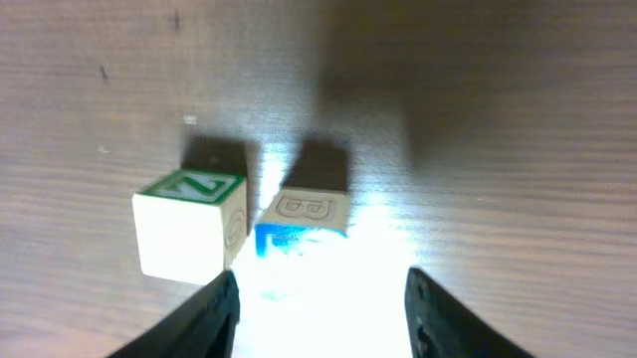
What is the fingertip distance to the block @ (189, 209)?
around 0.048 metres
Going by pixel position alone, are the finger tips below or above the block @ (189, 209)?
below
